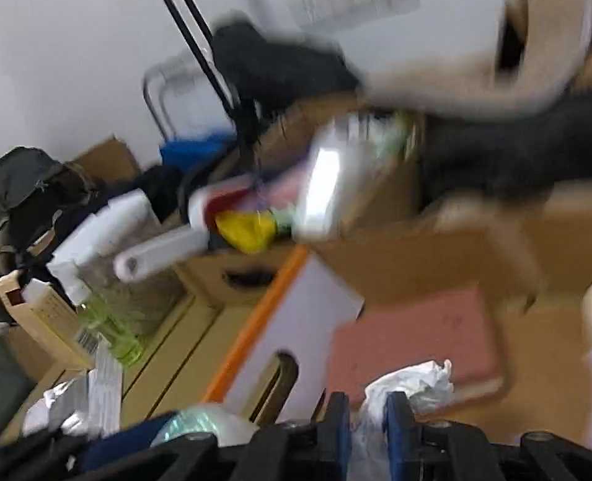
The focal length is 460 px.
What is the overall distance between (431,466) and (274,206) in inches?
13.19

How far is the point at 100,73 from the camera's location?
1194 mm

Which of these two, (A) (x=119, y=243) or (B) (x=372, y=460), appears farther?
(A) (x=119, y=243)

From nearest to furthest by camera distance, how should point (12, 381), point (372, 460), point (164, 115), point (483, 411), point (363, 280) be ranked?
point (372, 460), point (483, 411), point (363, 280), point (164, 115), point (12, 381)

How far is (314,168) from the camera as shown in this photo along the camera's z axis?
0.35m

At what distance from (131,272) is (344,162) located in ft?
0.67

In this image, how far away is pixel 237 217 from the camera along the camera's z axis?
0.42 m

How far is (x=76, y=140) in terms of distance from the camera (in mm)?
1422

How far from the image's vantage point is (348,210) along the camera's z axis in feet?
1.14

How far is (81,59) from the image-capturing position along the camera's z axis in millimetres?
1186

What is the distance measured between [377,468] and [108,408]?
35.9cm

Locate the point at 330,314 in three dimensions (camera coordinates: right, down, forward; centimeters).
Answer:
(2.4, 5.2, 32.3)

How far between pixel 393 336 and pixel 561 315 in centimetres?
11.1

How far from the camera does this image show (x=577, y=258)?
9.60 inches

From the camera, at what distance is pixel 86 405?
0.43 meters

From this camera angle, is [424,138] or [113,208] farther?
[113,208]

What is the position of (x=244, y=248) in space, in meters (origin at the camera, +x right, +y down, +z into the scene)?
(-0.045, 0.007, 0.407)

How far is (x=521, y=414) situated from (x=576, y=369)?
4.4 centimetres

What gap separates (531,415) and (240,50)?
27.13 inches

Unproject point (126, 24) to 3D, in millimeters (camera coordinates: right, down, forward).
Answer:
(-452, -563, 1050)

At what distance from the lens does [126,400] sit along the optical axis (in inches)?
16.27

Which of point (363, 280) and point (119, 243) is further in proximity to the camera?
point (119, 243)

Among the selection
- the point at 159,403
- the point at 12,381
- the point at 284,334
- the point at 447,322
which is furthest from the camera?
the point at 12,381
